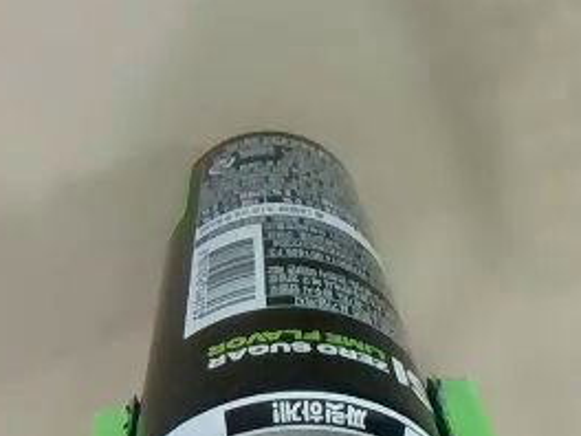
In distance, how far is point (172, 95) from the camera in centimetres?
24.9

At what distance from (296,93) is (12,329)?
0.422 feet

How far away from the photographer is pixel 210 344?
133mm

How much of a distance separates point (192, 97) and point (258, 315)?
5.05 inches

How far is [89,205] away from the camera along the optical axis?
25.7 centimetres

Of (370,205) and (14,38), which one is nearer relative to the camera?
(14,38)

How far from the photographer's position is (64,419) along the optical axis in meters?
0.282

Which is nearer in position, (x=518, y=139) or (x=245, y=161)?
(x=245, y=161)

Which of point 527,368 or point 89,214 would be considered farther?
point 527,368

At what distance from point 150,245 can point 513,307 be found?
135 millimetres

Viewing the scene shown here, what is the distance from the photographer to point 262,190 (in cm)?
19.2

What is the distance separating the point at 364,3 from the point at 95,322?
142 mm

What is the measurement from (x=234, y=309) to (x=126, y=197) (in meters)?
0.127

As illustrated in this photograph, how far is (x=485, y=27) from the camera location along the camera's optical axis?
0.253 m

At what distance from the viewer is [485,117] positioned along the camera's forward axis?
0.264 meters

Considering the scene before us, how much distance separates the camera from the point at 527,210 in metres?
0.277

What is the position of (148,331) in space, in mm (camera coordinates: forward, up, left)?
(274, -40, 50)

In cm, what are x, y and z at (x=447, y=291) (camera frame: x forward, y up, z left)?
(28.3, -2.7, -5.7)

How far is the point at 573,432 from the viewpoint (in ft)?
1.026

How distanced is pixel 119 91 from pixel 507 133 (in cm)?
13.1

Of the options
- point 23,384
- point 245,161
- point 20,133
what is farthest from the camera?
point 23,384

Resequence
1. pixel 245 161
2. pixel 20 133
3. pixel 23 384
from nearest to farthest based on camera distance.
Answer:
1. pixel 245 161
2. pixel 20 133
3. pixel 23 384

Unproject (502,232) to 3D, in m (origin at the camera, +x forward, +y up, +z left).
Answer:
(0.278, -0.005, -0.076)
